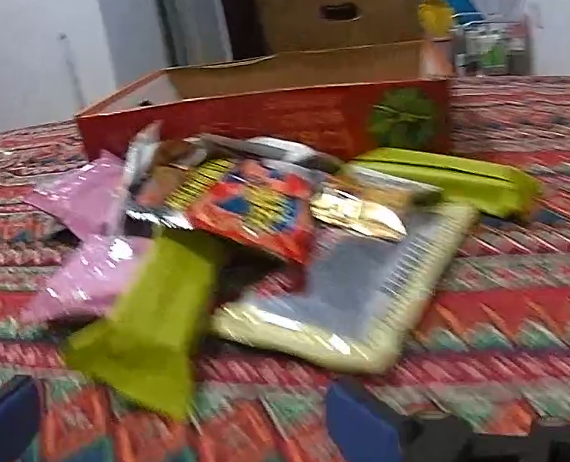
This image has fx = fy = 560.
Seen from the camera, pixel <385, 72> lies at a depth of 62.6 cm.
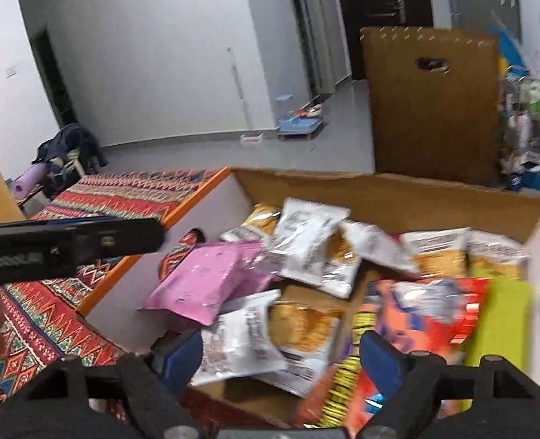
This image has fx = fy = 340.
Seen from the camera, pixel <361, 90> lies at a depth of 372.1 cm.
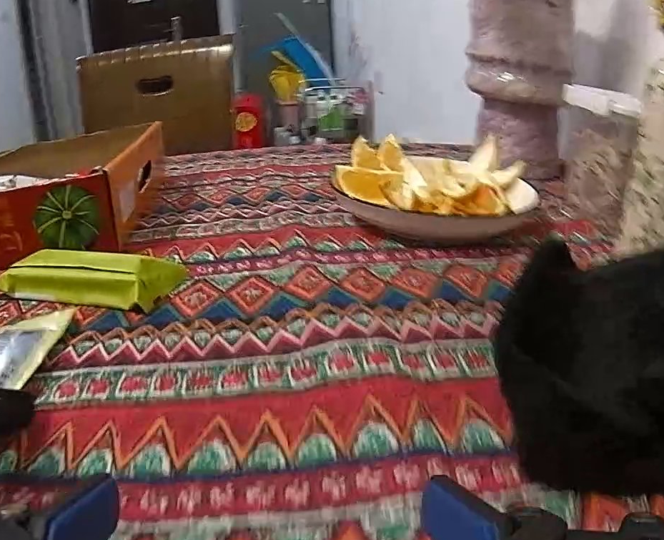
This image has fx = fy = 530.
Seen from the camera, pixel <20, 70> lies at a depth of 292.7 cm.
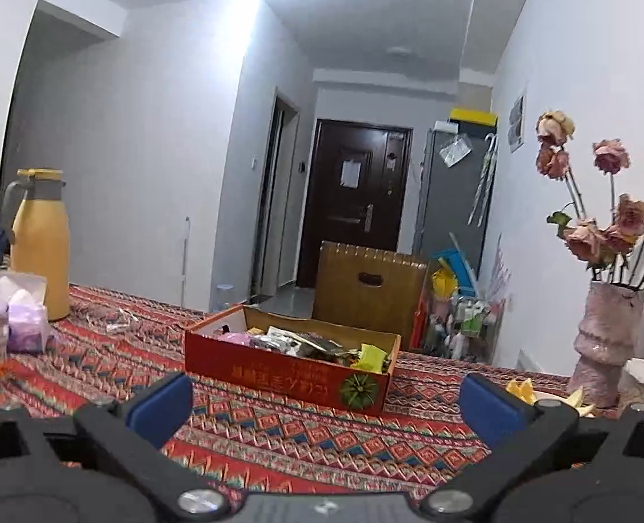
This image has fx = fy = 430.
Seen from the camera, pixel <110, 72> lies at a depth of 324.3 cm.
